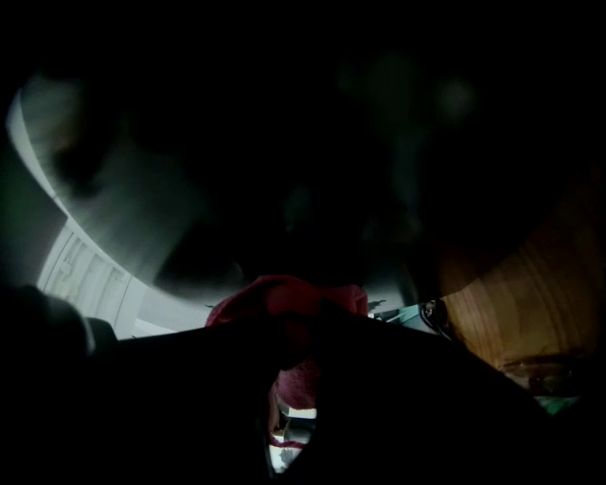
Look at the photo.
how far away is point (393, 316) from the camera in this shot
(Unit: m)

I'd say 0.927m.

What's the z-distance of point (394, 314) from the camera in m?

Somewhere near 0.938m.

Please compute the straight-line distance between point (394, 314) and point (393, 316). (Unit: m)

Roughly 0.020m in a straight line.

